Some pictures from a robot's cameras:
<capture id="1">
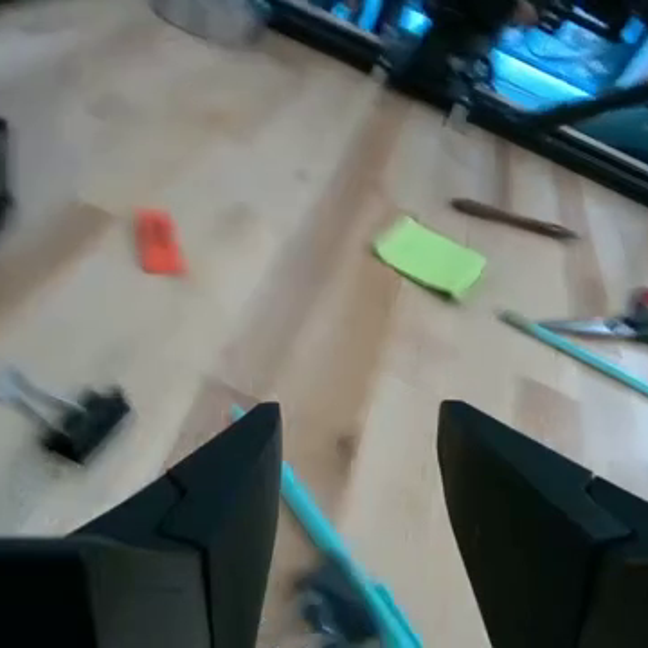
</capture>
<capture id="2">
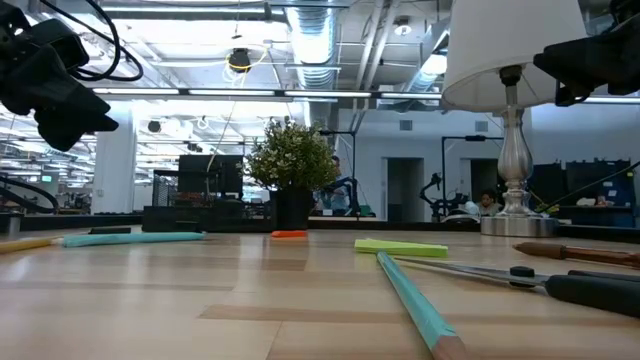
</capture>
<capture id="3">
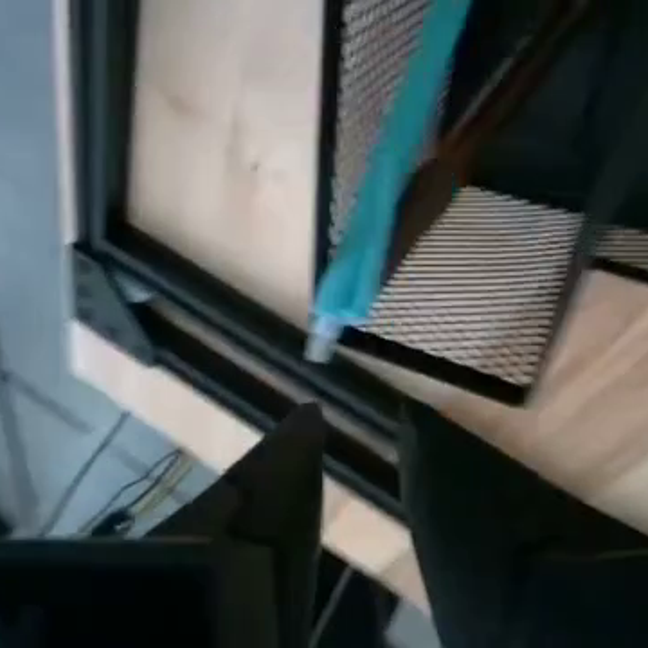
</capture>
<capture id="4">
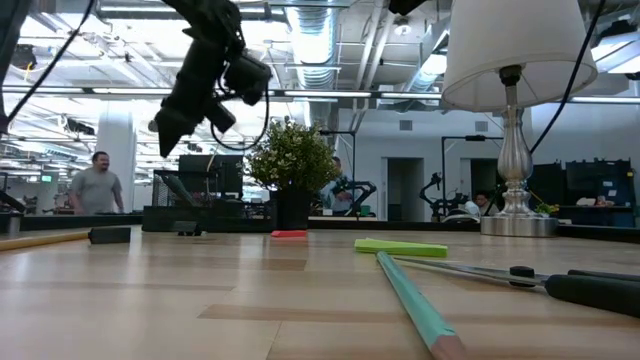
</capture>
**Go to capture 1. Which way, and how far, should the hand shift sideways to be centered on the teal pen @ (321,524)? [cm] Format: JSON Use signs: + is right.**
{"right_cm": -0.7}

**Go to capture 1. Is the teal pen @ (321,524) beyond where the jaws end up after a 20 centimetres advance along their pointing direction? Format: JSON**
{"result": false}

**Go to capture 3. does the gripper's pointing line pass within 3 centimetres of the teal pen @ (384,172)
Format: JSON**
{"result": false}

